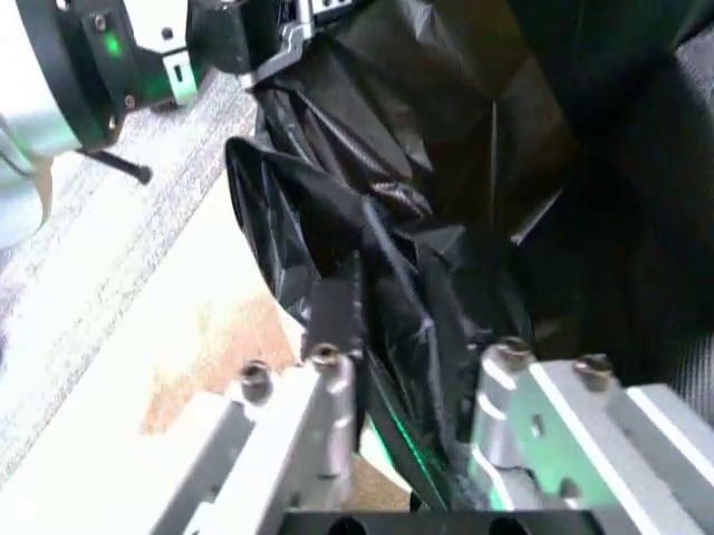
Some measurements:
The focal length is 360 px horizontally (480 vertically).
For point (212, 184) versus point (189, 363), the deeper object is point (212, 184).
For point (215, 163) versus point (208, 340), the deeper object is point (215, 163).
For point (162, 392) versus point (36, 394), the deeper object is point (36, 394).
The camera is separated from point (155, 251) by 77.5 cm.
